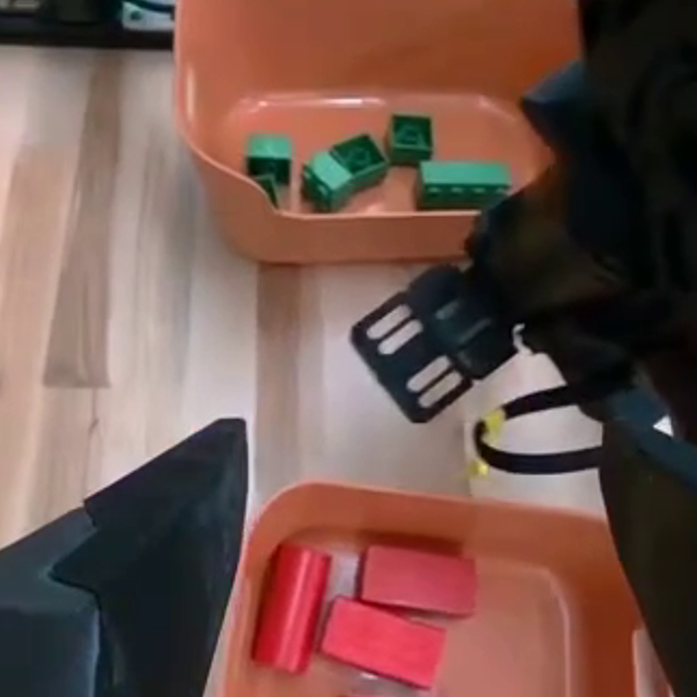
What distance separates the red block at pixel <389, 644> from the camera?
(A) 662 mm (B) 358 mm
B
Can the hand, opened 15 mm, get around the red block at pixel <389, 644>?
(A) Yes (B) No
B
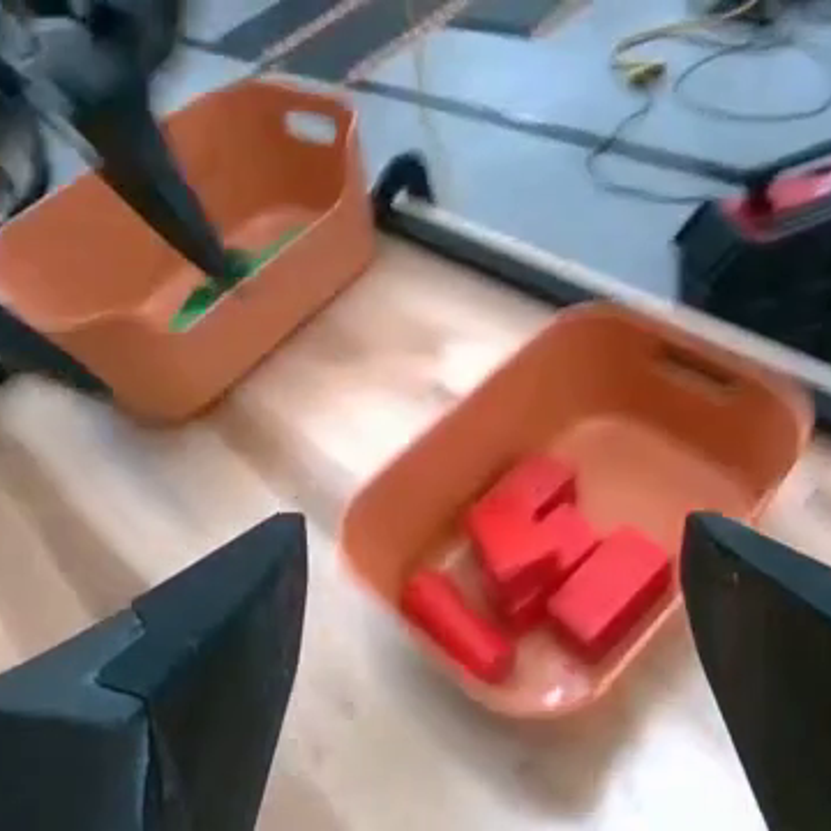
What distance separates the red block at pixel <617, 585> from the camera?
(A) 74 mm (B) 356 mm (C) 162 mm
B
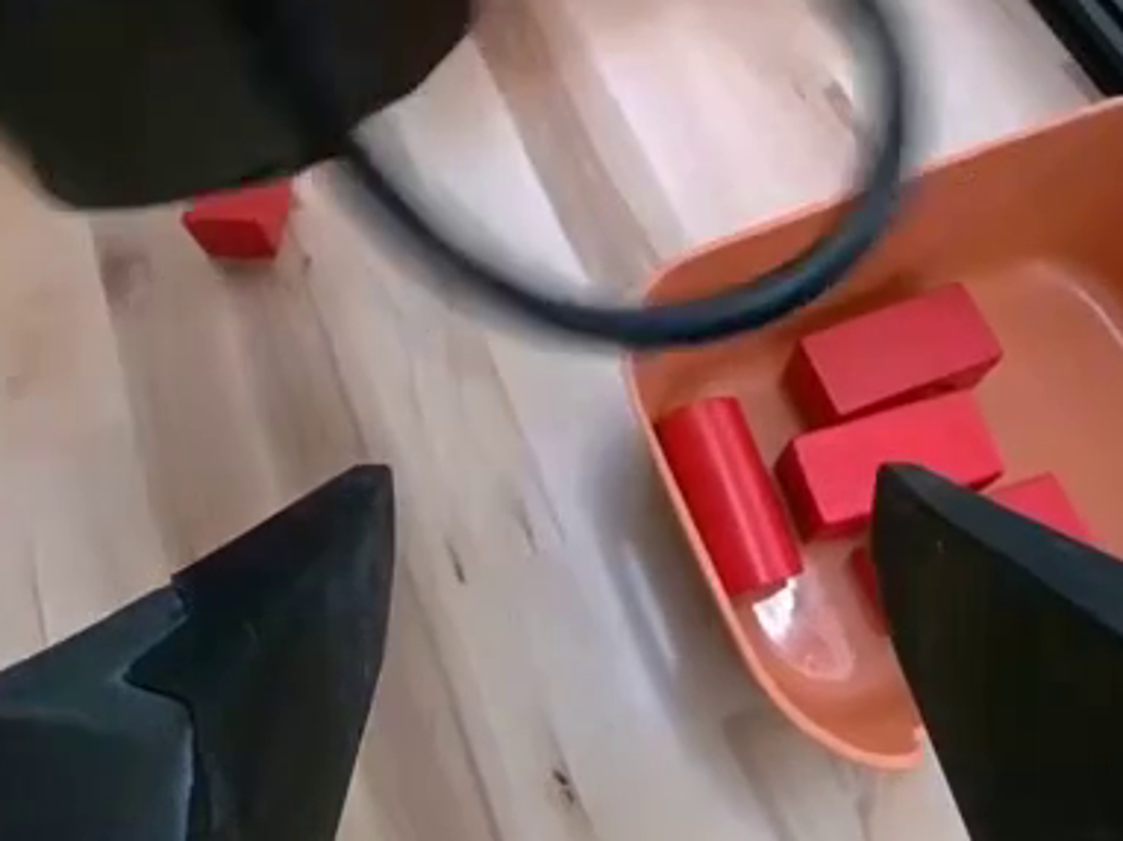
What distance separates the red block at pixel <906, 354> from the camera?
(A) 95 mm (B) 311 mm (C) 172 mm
B
